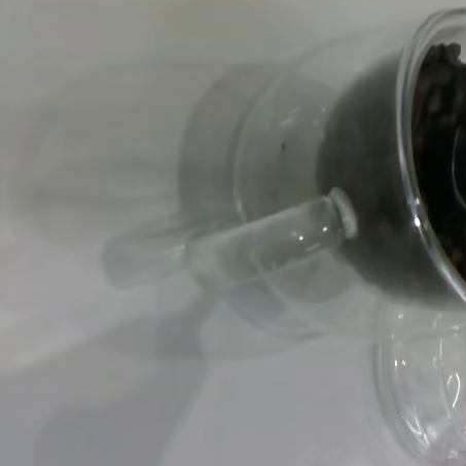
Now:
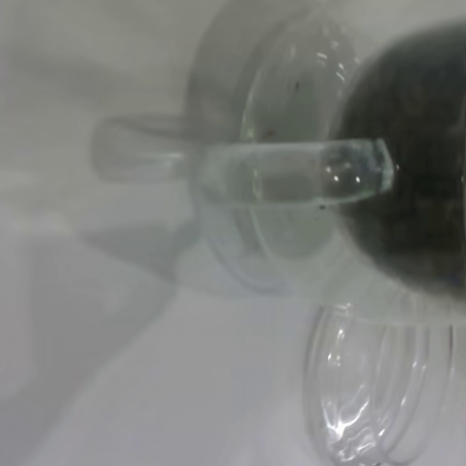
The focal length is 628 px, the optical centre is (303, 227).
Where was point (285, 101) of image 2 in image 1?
[274, 162]
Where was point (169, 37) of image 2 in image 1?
[150, 152]
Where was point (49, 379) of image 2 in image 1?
out of view
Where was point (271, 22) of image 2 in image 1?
[241, 97]
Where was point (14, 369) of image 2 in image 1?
out of view
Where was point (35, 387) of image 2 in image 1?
out of view
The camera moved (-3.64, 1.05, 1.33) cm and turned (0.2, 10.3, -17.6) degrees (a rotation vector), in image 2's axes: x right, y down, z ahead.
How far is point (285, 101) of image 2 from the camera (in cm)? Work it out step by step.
Same point in image 1: (274, 162)
Lens distortion: small
With the camera's turn undone = (274, 162) rotated by (-0.2, -10.3, 17.6) degrees = (182, 139)
Shift in x = 182 - 285 = -103 px
Pixels from centre = 182 - 303 = -121 px
Depth = (focal length * move right - pixels from centre * move ahead) / shift = (628 * (-3.64) - (-121) * 1.33) / (-103) = (-2285.92 - (-160.93)) / (-103) = -2124.99 / (-103) = 20.6 cm
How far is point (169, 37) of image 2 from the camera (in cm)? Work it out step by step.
Same point in image 1: (150, 152)
Lens distortion: small
With the camera's turn undone = (150, 152) rotated by (-0.2, -10.3, 17.6) degrees = (58, 87)
Shift in x = 58 - 169 = -111 px
Pixels from centre = 58 - 303 = -245 px
Depth = (focal length * move right - pixels from centre * move ahead) / shift = (628 * (-3.64) - (-245) * 1.33) / (-111) = (-2285.92 - (-325.85)) / (-111) = -1960.07 / (-111) = 17.7 cm
